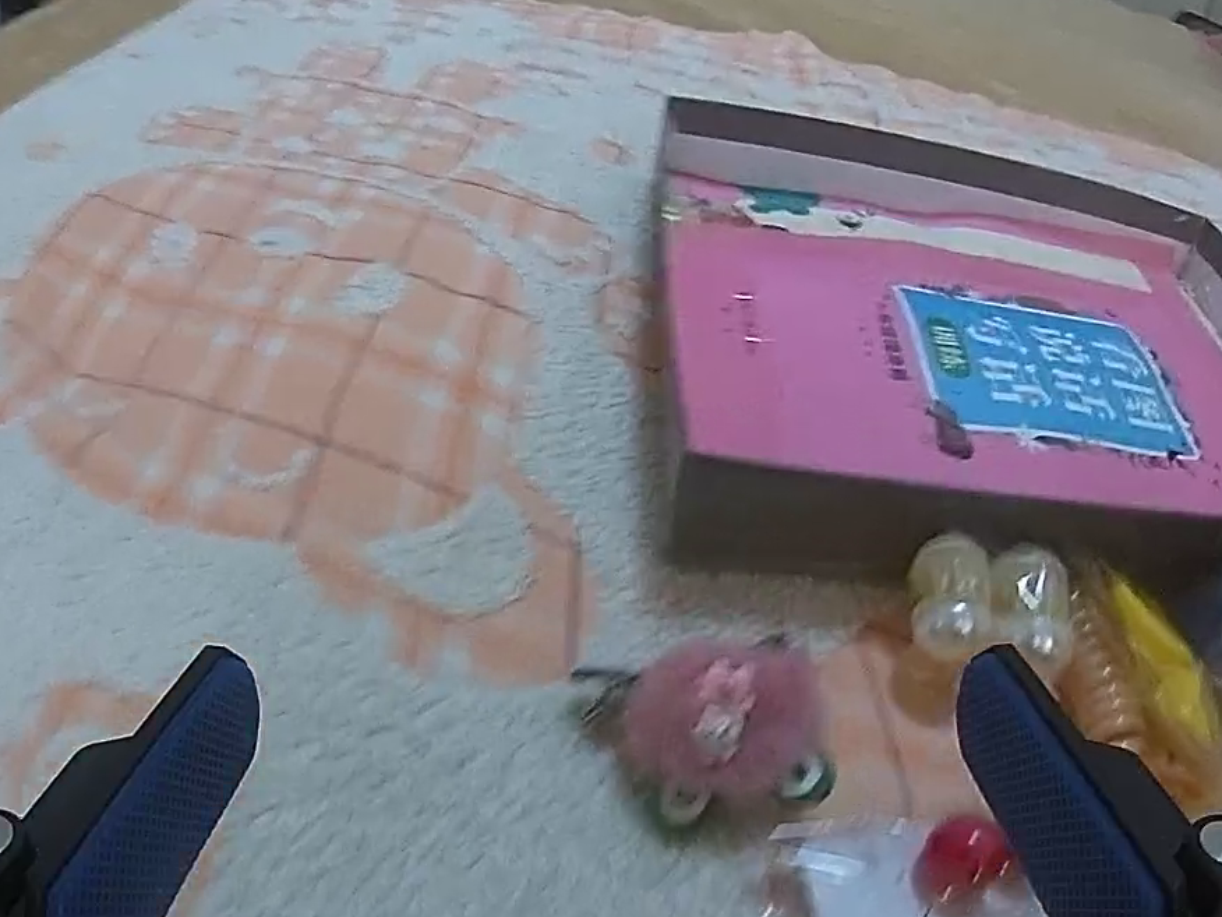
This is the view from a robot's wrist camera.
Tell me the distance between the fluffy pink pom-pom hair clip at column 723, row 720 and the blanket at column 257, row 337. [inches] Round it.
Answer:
roughly 7 inches
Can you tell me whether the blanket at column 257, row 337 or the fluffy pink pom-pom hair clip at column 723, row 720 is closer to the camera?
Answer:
I'd say the fluffy pink pom-pom hair clip.
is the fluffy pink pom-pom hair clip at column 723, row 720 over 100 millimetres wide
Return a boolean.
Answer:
false
